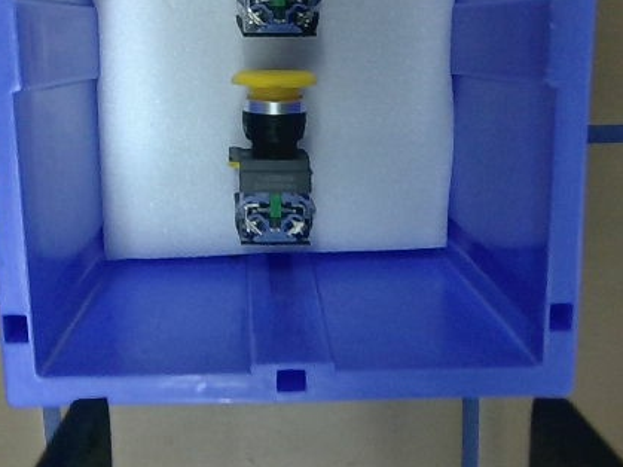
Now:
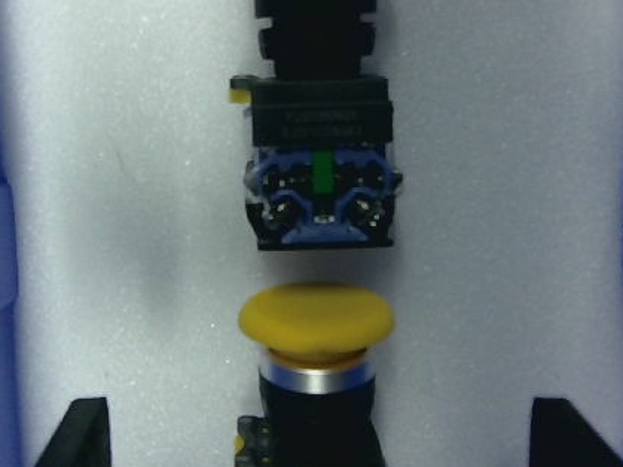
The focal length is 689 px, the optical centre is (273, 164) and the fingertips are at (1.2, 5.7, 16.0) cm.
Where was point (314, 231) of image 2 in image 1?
[274, 27]
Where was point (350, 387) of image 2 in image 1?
[292, 113]
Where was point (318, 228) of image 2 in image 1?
[276, 25]
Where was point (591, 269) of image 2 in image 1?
[432, 67]
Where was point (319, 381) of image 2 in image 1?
[275, 108]
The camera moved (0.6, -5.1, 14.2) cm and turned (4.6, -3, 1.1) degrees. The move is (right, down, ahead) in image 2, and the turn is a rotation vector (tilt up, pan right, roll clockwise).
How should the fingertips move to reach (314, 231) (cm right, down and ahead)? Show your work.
Match in image 1: (274, 27)
Lens distortion: small
With the camera's turn undone = (274, 27) rotated by (-4.6, 3, -1.1) degrees = (308, 83)
Parallax in y = 83 − 231 = -148 px
Pixels from centre = 83 − 164 = -81 px
Depth = (focal length × move down − pixels from centre × move ahead) ÷ parallax = (689 × (-5.1) − (-81) × 14.2) ÷ (-148) = (-3513.9 − (-1150.2)) ÷ (-148) = -2363.7 ÷ (-148) = 16.0 cm
Right of the camera = (x − centre x) × depth ÷ focal length = (314 − 273) × 16.0 ÷ 689 = 1.0 cm
Down from the camera = (y − centre y) × depth ÷ focal length = (231 − 164) × 16.0 ÷ 689 = 1.6 cm
From the fingertips = (right, down, depth) − fingertips = (1.0, 1.6, 16.0) − (1.2, 5.7, 16.0) = (-0.2, -4.1, 0.0) cm
Between the fingers? no
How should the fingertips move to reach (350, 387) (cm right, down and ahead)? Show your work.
Match in image 1: (292, 113)
Lens distortion: small
With the camera's turn undone = (292, 113) rotated by (-4.6, 3, -1.1) degrees = (328, 168)
Parallax in y = 168 − 387 = -219 px
Pixels from centre = 168 − 164 = 4 px
Depth = (focal length × move down − pixels from centre × move ahead) ÷ parallax = (689 × (-5.1) − 4 × 14.2) ÷ (-219) = (-3513.9 − 56.8) ÷ (-219) = -3570.7 ÷ (-219) = 16.3 cm
Right of the camera = (x − centre x) × depth ÷ focal length = (350 − 273) × 16.3 ÷ 689 = 1.8 cm
Down from the camera = (y − centre y) × depth ÷ focal length = (387 − 164) × 16.3 ÷ 689 = 5.3 cm
From the fingertips = (right, down, depth) − fingertips = (1.8, 5.3, 16.3) − (1.2, 5.7, 16.0) = (0.6, -0.4, 0.3) cm
Between the fingers? yes
